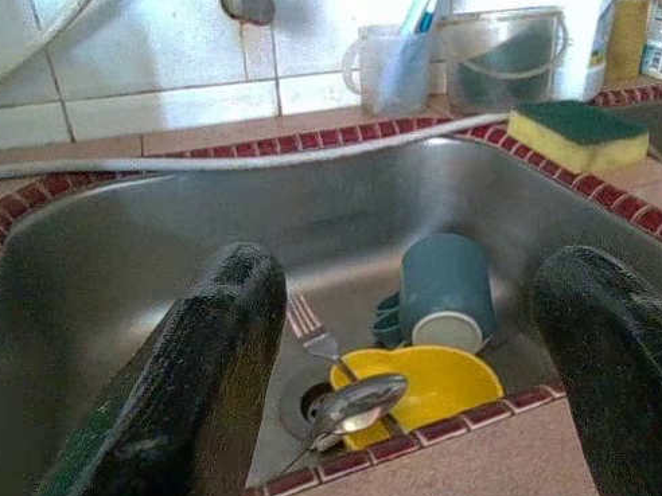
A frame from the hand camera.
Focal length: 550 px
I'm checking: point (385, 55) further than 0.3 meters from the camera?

yes

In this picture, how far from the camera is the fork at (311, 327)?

approx. 0.420 meters

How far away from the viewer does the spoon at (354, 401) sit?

approx. 0.364 meters

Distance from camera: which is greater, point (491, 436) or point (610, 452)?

point (491, 436)

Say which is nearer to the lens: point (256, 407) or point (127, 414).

point (127, 414)

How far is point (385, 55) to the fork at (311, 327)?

approx. 0.255 meters

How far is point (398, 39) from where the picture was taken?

approx. 0.480 meters

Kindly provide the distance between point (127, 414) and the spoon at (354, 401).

approx. 0.316 meters

